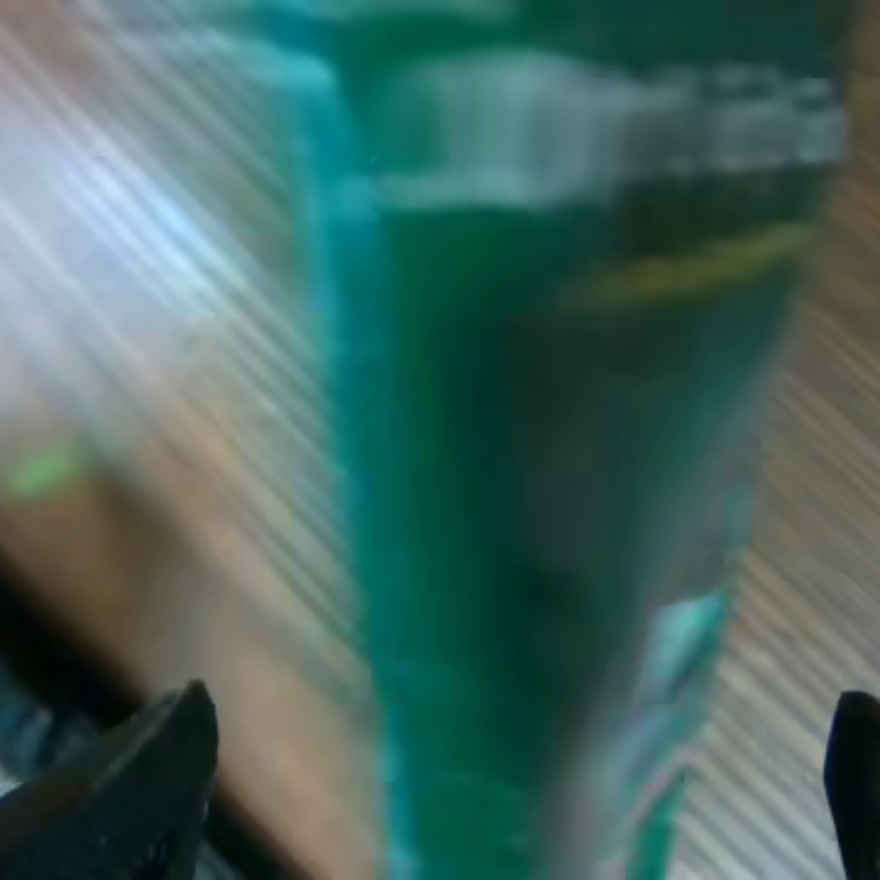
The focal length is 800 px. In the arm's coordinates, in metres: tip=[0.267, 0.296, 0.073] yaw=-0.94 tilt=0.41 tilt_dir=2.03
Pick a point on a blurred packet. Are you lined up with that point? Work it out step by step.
Blurred packet: pixel (553, 441)
Where the gripper would land: (682, 471)
Gap right in the picture ≈ -0.029 m
Gap up in the picture ≈ 0.003 m
Picture right, in the arm's axes = (cos(yaw), sin(yaw)) = (cos(-0.94), sin(-0.94)) = (0.590, -0.808)
Picture up, in the arm's axes = (-sin(yaw), cos(yaw)) = (0.808, 0.590)
Move = gap right × picture right + gap up × picture up = -0.029 × (0.590, -0.808) + 0.003 × (0.808, 0.590) = (-0.015, 0.025) m
Target = tip + move = (0.267, 0.296) + (-0.015, 0.025) = (0.252, 0.321) m
Length of the move = √((-0.015)² + 0.025²) = 0.029 m
Lined up (within 0.02 m)? 0.029 ≥ 0.02, so no
